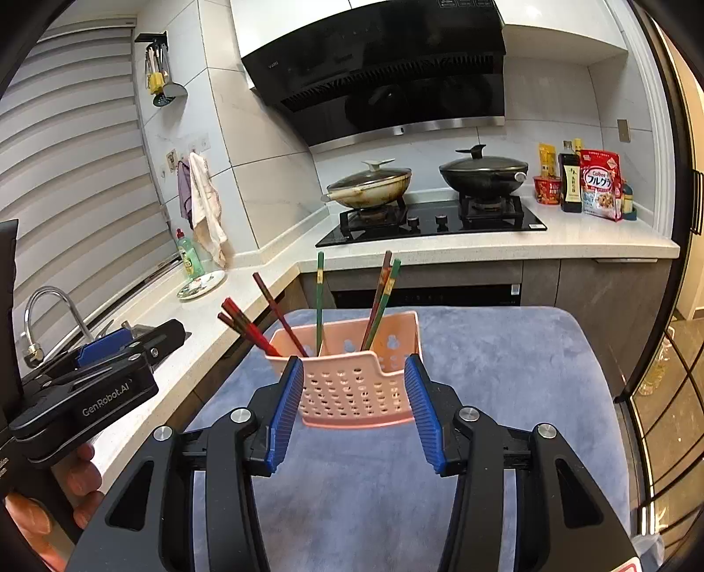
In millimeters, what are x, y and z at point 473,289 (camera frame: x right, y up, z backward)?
(344, 18, -732)

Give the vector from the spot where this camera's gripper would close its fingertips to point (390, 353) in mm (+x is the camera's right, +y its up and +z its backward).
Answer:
(48, -43, -237)

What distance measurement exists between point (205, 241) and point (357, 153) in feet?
2.57

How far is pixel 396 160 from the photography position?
44.54 inches

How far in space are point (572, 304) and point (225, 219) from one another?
1179 millimetres

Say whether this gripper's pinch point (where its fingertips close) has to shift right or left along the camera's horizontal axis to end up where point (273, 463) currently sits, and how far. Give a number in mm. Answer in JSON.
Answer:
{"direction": "left", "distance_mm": 24}

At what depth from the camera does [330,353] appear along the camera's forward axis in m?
0.37

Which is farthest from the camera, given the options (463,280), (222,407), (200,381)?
(463,280)

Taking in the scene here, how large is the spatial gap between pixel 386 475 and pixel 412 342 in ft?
0.58

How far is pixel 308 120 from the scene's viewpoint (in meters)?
0.99

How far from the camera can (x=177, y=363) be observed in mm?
494

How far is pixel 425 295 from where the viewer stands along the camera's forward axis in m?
0.79

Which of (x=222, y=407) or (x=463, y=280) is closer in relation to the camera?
(x=222, y=407)

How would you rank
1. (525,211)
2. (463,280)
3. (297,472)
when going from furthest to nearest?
(525,211), (463,280), (297,472)

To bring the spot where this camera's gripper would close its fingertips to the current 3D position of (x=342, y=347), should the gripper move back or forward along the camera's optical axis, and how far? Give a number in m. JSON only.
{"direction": "forward", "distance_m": 0.241}

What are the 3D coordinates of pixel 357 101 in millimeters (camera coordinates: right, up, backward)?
(15, 778, -892)

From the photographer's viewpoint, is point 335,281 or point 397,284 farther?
point 335,281

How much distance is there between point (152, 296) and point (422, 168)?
50.61 inches

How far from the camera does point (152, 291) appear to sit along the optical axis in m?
0.89

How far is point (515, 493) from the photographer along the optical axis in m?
0.21

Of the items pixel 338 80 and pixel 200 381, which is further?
pixel 338 80

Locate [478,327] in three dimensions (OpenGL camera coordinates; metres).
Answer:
(0.239, -0.060, -0.483)

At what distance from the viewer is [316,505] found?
0.26 m

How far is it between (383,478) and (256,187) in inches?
36.52

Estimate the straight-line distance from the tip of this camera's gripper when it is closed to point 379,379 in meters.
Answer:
0.19

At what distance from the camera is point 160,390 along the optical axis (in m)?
0.42

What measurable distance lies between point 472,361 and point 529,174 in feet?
3.37
